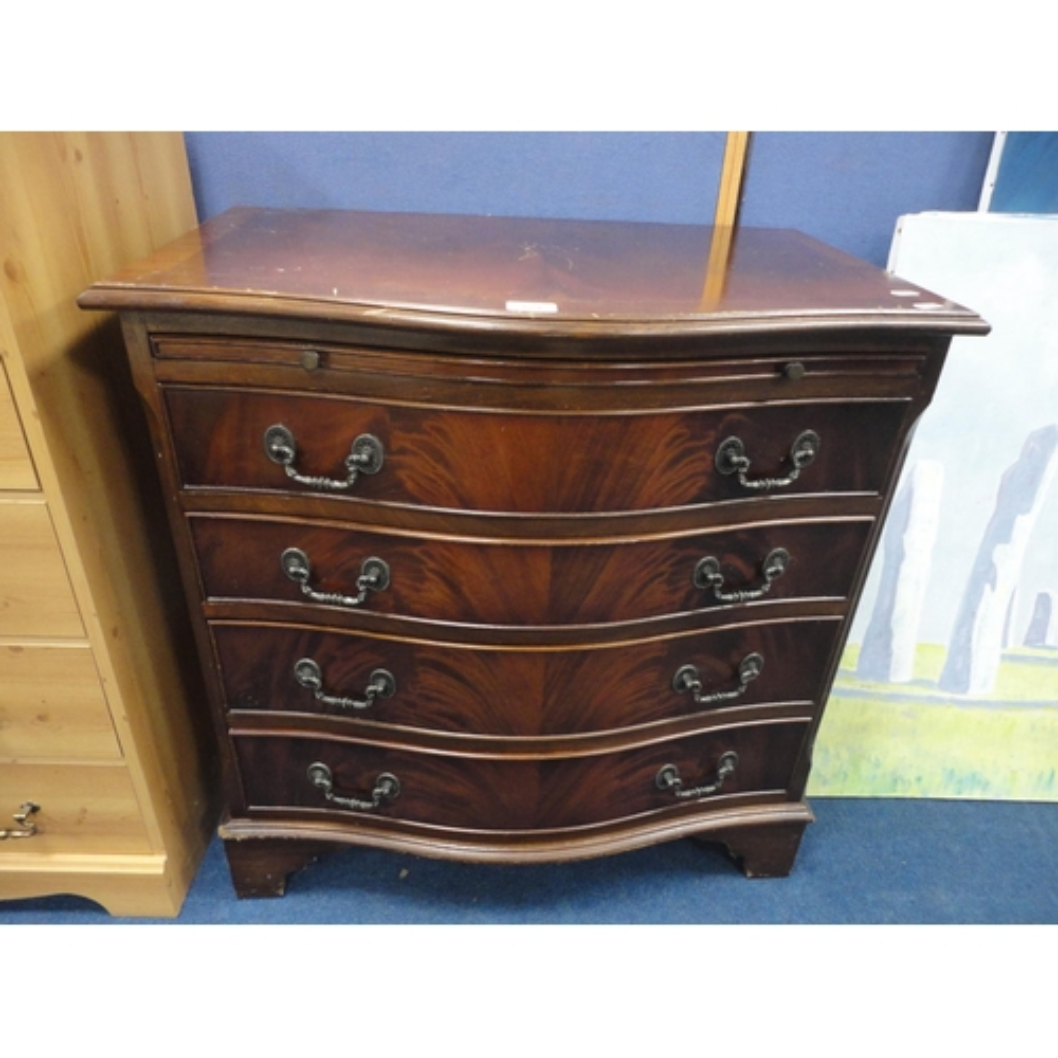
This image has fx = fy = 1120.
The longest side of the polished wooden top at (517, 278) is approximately 79.1 centimetres.
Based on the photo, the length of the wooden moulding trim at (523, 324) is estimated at 74.0 centimetres.
